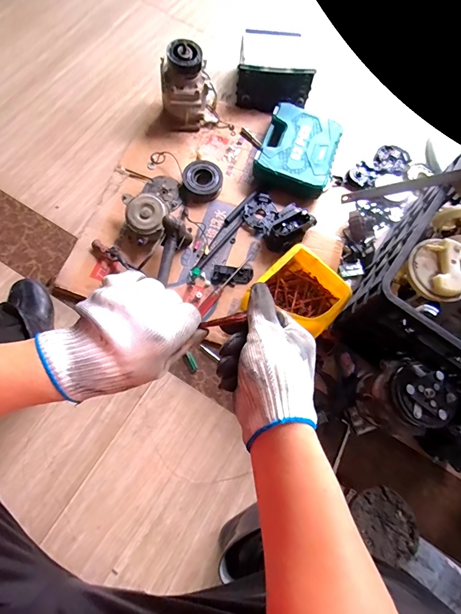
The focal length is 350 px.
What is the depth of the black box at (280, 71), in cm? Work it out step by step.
Endpoints: (270, 30), (270, 113)
Real size ≈ 24.6 cm
Size in the image = 113 - 30 = 83 px
Depth = focal length × real size / size in the image = 350 × 24.6 / 83 = 103.7 cm
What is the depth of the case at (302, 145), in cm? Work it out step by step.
Endpoints: (313, 114), (283, 189)
Real size ≈ 22.5 cm
Size in the image = √((313 - 283)² + (189 - 114)²) = 81 px
Depth = focal length × real size / size in the image = 350 × 22.5 / 81 = 97.2 cm
